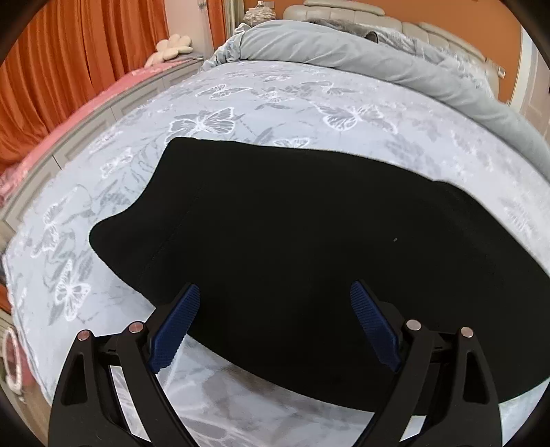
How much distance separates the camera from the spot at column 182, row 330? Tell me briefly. About 8.7 cm from the camera.
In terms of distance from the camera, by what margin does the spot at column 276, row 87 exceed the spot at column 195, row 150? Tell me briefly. Looks like 21.9 cm.
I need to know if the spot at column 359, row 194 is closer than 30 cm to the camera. Yep
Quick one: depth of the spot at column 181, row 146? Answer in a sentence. The spot at column 181, row 146 sits about 20.7 cm away.
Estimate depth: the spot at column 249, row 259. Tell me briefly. Roughly 13.9 cm.
